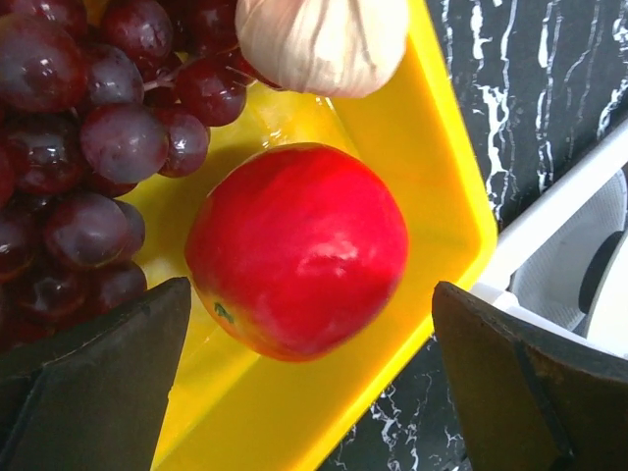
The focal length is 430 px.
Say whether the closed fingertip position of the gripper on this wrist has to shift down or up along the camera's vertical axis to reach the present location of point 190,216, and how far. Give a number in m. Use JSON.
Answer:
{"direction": "up", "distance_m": 0.027}

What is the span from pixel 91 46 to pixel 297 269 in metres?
0.08

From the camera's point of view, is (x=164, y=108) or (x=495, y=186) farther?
(x=495, y=186)

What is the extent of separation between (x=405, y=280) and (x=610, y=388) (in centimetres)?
14.8

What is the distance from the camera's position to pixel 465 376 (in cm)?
11.8

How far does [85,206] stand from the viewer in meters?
0.11

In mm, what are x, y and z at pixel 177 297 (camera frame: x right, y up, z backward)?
(-44, -20, -136)

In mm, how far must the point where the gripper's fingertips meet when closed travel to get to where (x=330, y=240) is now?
26

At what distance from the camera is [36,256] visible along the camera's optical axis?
0.11 metres

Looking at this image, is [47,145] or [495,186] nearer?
[47,145]

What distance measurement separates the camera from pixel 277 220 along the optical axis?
5.06 inches

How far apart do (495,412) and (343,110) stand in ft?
0.47

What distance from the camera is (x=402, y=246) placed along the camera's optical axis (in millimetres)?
153

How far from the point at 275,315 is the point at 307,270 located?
0.02 m

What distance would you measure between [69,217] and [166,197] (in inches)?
2.53

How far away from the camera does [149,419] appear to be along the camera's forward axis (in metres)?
0.12

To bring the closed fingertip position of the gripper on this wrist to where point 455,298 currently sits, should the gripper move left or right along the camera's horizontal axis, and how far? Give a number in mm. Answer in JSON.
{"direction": "right", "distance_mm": 44}

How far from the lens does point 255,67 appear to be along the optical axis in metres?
0.12

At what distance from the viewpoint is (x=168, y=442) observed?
0.20m

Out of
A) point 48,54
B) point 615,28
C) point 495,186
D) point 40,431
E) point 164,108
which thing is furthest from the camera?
point 615,28

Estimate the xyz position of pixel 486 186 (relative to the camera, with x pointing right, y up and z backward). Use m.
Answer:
(0.120, 0.034, -0.294)

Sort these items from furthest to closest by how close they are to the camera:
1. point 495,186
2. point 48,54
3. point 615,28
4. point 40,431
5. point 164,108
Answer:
point 615,28, point 495,186, point 164,108, point 48,54, point 40,431

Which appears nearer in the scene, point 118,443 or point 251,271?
point 118,443

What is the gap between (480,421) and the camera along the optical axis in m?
0.11

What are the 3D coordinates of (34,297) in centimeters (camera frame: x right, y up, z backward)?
(-7.8, -1.7, -11.8)

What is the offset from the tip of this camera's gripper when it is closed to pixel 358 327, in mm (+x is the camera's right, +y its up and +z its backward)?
(17, -13, -1)

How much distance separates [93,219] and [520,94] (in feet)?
0.91
